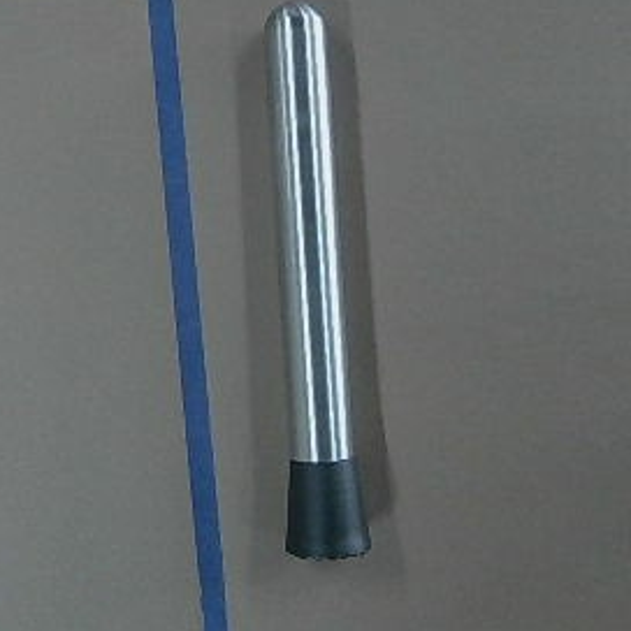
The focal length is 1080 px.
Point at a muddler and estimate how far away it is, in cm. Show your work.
Pixel: (316, 300)
Edges: (305, 2), (328, 556)
Apparent size = √((328 - 305)² + (556 - 2)²) = 554 px
Physical size ≈ 20.6 cm
Depth = focal length · physical size / apparent size = 1080 · 20.6 / 554 = 40.2 cm
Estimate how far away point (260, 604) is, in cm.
42.0
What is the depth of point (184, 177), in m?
0.421
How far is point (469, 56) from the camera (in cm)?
42.2
